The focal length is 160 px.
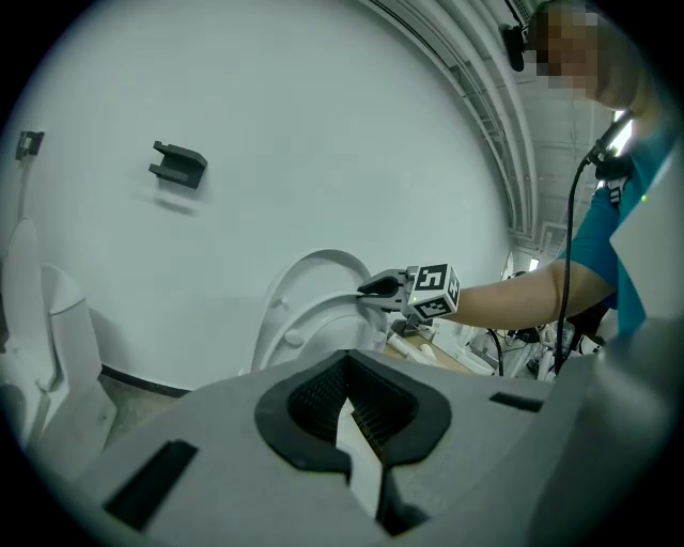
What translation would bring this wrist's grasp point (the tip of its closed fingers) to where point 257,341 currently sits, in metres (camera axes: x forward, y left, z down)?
(0.220, 0.205, 0.108)

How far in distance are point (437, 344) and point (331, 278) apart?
0.924 meters

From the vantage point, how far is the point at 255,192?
0.483m

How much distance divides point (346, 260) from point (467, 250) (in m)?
1.390

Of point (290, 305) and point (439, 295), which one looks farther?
point (290, 305)

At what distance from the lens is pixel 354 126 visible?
1.799ft

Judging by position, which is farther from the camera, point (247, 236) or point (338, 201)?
point (338, 201)

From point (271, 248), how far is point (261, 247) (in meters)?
0.039

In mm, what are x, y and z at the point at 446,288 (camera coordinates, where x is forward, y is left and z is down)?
(220, -157, 26)

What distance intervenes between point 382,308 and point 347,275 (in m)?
0.191

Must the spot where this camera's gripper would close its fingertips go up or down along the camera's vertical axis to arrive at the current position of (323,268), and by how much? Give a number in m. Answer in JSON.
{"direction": "up", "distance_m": 0.061}

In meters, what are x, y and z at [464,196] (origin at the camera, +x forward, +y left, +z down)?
(1.034, -0.966, -0.600)

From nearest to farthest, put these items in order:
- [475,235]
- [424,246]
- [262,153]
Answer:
1. [262,153]
2. [424,246]
3. [475,235]

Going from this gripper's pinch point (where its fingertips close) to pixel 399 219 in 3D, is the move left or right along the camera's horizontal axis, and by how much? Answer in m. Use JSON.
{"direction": "right", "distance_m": 0.284}

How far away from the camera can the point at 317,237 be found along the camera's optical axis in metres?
0.627

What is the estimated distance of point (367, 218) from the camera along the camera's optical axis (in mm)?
701

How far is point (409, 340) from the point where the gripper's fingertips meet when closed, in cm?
92.7

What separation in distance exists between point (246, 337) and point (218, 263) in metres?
0.326

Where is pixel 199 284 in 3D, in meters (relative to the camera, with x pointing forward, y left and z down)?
(0.470, 0.516, 0.048)

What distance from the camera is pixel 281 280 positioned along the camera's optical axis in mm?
350

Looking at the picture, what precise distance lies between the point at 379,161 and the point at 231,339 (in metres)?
1.015

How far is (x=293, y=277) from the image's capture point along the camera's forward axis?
391 millimetres

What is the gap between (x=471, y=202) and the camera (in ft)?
3.666

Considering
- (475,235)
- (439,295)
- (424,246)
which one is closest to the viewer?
(439,295)

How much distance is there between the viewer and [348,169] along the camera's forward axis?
60.0 centimetres

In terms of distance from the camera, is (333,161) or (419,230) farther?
(419,230)

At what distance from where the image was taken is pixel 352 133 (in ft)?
1.822
